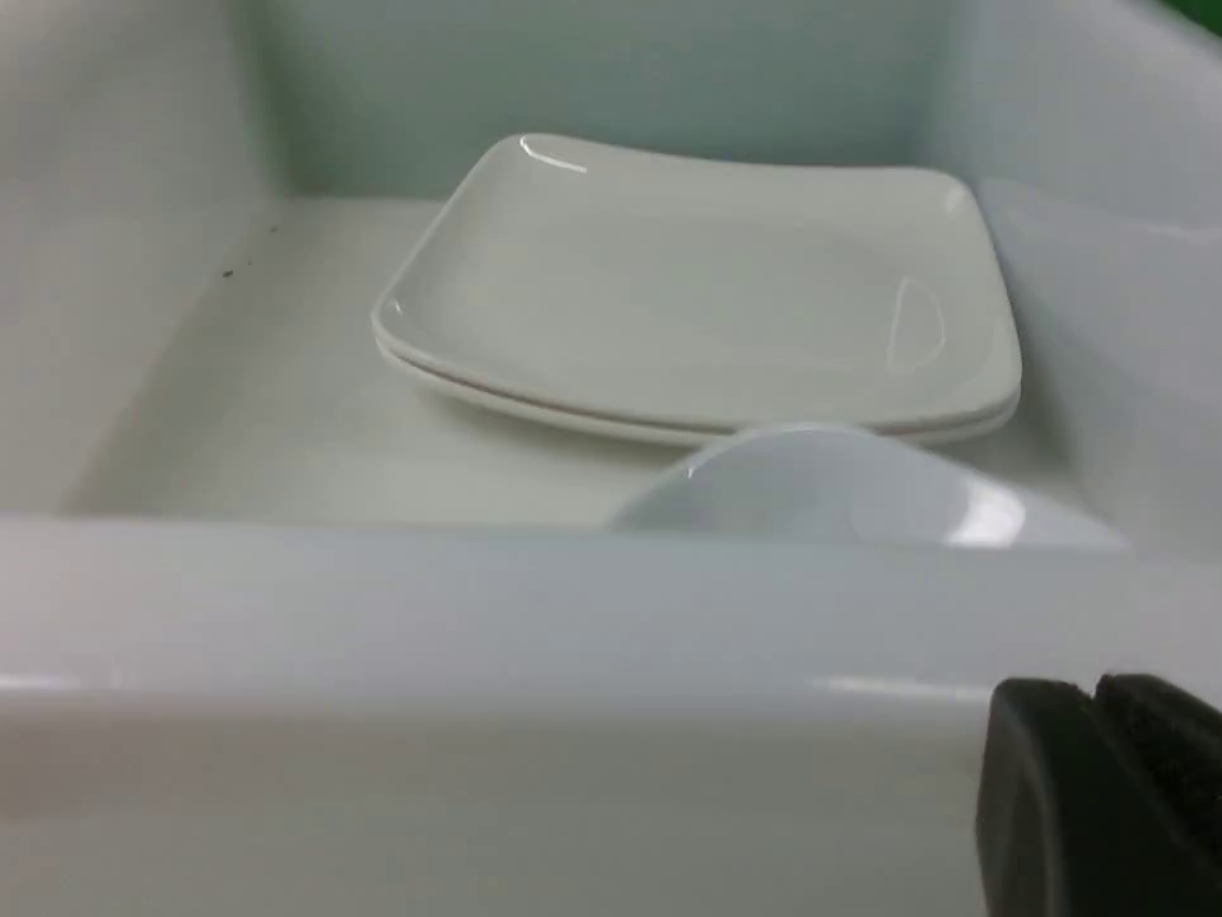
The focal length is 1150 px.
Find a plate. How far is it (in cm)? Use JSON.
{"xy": [707, 305], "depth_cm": 46.8}
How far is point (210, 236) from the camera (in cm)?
48.7
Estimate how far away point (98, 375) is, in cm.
39.2
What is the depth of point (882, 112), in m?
0.560
